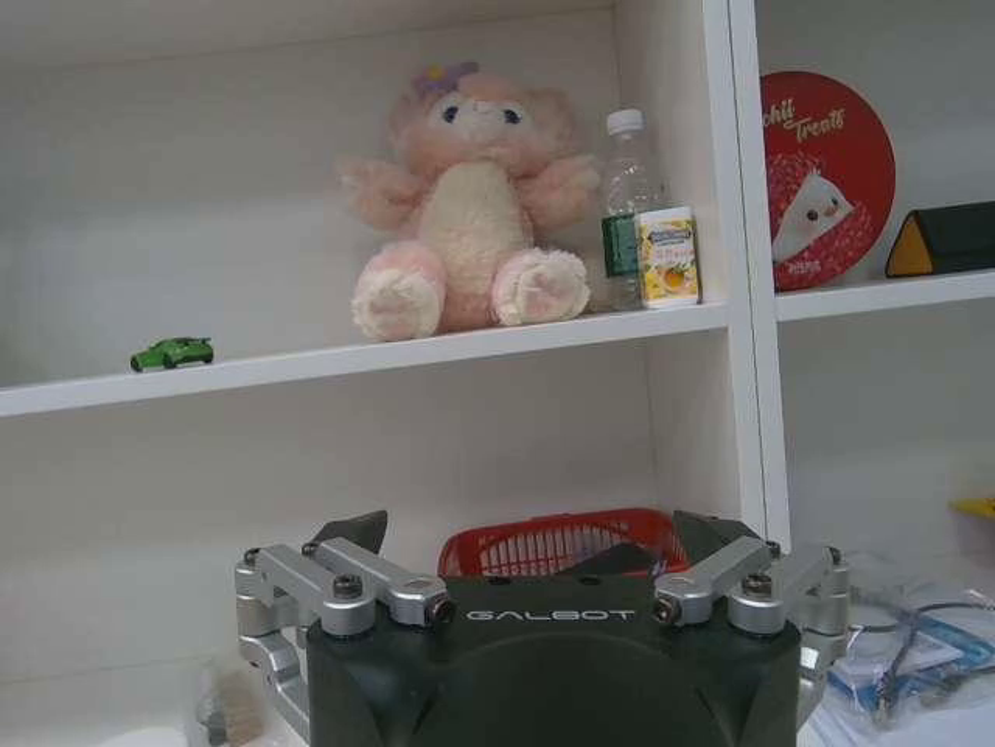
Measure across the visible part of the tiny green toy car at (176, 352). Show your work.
Physical span: about 7.4 cm
Edges: (130, 359), (212, 347)
Span in the image = sqrt((212 - 130)^2 + (359 - 347)^2) = 83 px
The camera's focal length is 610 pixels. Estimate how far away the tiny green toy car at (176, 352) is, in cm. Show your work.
Depth = focal length * physical span / span in the image = 610 * 7.4 / 83 = 54.4 cm
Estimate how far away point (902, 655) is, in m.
0.51
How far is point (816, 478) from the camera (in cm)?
73.2
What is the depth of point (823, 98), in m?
0.61
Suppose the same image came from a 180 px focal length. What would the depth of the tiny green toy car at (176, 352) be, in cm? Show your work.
Depth = focal length * physical span / span in the image = 180 * 7.4 / 83 = 16.0 cm
